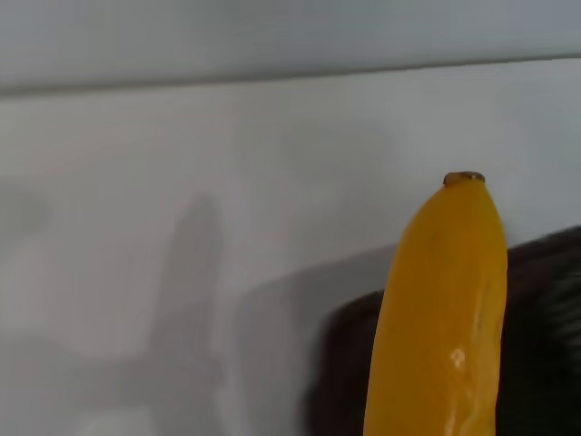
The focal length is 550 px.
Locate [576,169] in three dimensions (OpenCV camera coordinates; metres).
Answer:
(0.303, -0.053, 0.579)

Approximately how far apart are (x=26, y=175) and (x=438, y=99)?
36.7 centimetres

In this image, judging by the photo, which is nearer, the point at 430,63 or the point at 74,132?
the point at 74,132

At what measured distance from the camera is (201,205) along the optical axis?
39.3cm

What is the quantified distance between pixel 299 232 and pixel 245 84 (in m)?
0.14

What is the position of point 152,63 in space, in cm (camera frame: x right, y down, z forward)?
(-9.8, -11.7, 41.4)

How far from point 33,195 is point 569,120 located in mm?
537

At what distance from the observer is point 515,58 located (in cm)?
59.4

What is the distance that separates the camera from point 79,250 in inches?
13.70

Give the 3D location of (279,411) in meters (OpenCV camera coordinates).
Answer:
(-0.003, 0.123, 0.359)

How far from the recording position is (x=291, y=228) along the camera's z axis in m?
0.41

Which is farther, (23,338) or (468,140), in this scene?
(468,140)

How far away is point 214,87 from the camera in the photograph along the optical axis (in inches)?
17.48

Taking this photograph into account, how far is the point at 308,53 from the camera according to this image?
46.5 cm

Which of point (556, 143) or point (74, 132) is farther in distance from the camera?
point (556, 143)

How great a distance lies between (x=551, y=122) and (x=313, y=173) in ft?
1.00

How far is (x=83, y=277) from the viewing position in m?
0.34

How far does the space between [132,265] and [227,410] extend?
0.11m

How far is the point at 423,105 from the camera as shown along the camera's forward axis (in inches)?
20.47

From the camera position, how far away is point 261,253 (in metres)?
0.40

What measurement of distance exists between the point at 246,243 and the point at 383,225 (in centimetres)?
12.2
